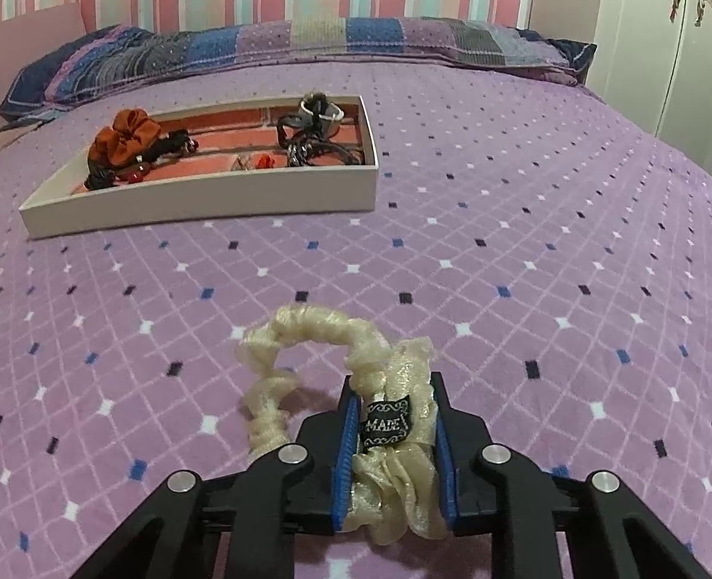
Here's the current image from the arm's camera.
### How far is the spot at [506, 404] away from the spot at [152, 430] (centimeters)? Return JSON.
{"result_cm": 14.4}

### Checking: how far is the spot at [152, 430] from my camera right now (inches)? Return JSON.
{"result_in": 4.9}

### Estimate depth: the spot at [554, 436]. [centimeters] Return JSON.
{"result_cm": 11.8}

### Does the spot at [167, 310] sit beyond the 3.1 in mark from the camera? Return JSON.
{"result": true}

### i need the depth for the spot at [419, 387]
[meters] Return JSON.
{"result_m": 0.105}

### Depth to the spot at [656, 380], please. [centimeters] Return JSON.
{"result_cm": 13.0}

